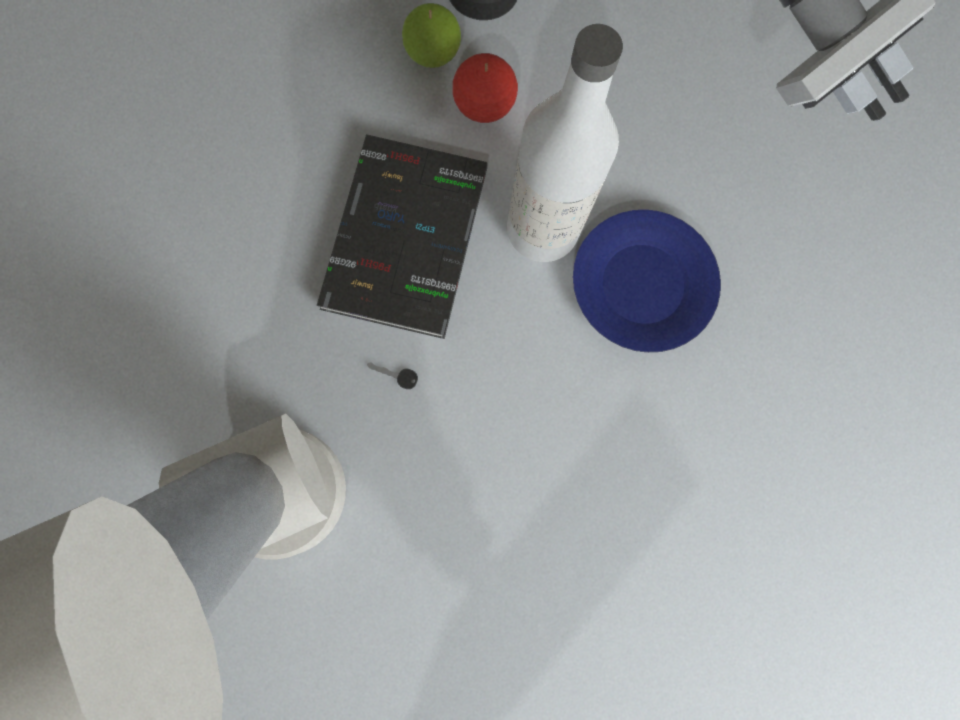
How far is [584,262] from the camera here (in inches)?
27.82

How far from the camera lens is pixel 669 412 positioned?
2.281 feet

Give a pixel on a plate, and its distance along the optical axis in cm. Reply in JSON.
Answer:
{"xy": [646, 281], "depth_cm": 71.6}

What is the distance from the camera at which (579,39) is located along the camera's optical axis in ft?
1.423

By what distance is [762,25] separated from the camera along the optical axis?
0.781 meters

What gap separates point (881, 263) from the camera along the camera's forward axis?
731 mm

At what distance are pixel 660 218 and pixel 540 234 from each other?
14.8cm

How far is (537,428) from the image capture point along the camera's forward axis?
689mm

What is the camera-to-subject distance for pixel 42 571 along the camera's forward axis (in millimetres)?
181

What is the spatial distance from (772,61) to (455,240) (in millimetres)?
413

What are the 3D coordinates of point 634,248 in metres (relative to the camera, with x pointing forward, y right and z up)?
(0.723, 0.160, 0.116)

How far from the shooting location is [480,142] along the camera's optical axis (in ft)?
2.445

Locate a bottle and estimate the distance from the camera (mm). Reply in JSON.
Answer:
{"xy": [566, 152], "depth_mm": 516}

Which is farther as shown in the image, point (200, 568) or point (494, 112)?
point (494, 112)

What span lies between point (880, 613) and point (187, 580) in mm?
656

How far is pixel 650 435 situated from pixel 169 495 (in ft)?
1.527

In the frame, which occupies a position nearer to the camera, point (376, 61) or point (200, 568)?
point (200, 568)

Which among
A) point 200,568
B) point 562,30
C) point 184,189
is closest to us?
point 200,568

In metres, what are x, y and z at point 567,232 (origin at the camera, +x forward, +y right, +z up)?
(0.646, 0.081, 0.118)
